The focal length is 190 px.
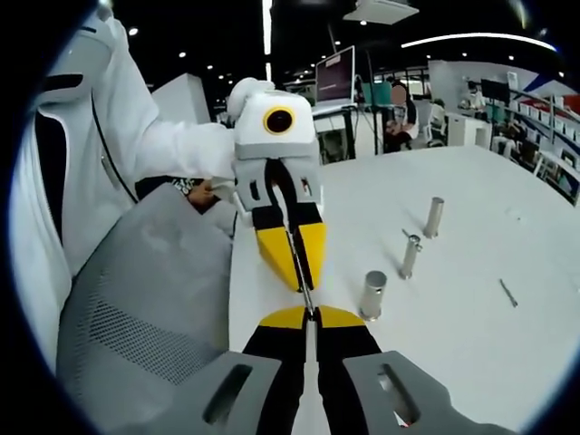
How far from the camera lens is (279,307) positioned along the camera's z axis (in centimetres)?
21.7

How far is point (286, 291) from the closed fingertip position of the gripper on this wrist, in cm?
11.8

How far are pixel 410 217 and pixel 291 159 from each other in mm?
247

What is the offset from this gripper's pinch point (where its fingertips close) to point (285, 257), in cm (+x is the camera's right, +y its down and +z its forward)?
(-1.5, -3.8, 0.3)

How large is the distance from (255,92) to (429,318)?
291mm

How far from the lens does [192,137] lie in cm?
22.9

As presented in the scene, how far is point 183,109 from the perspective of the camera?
2927 millimetres

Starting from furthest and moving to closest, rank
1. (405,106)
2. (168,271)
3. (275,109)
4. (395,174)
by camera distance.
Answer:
1. (405,106)
2. (395,174)
3. (168,271)
4. (275,109)

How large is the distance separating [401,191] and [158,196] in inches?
18.38

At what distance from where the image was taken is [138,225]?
0.19 m

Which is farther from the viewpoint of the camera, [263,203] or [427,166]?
[427,166]

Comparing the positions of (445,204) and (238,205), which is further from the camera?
(445,204)

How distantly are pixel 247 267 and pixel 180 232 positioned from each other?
0.12 m

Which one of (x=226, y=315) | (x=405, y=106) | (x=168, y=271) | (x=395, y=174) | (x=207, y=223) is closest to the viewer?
(x=168, y=271)

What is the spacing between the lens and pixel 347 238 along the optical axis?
0.30m

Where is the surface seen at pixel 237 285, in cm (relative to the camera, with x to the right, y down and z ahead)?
(-9.3, 9.1, 25.8)

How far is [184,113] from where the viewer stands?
298.0 centimetres

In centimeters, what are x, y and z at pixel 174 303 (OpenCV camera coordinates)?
(-16.2, 10.3, 19.0)

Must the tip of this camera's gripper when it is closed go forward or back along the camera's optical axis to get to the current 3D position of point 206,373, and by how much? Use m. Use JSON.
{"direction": "back", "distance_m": 0.082}

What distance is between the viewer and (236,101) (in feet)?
0.49

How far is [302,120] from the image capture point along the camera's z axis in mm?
155

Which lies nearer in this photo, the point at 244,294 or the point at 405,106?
the point at 244,294

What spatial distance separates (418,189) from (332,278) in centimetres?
30.5

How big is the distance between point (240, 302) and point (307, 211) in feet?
0.54

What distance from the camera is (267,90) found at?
6.16 inches

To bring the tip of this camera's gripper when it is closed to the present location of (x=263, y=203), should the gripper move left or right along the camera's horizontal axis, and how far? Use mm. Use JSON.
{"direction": "left", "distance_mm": 35}

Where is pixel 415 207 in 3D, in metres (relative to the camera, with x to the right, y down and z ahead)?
(0.221, -0.028, 0.328)
